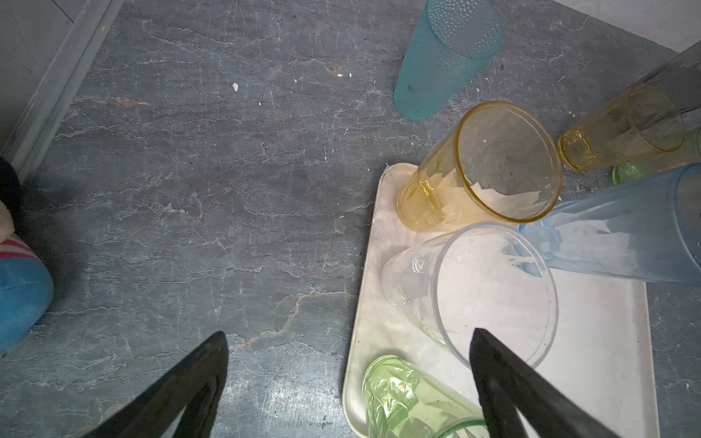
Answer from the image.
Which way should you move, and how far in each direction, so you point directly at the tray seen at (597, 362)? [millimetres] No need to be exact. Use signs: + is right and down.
(306, 207)

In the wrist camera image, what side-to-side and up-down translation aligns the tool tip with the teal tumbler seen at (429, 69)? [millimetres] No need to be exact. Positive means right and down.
(79, -94)

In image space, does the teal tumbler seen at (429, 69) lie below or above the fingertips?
above

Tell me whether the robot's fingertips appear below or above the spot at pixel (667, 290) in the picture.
below

